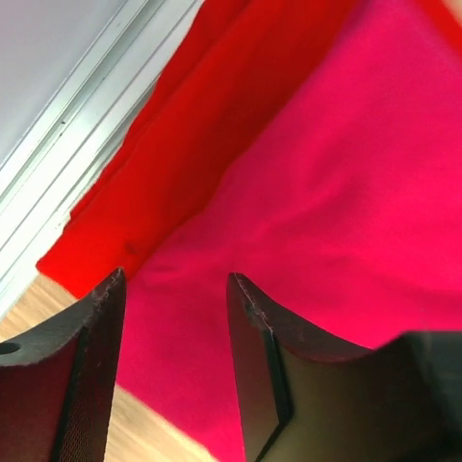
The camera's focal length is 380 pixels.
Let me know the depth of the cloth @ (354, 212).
17.3 centimetres
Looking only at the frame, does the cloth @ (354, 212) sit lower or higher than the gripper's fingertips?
Higher
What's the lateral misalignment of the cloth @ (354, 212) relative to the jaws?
Right by 8.0 centimetres
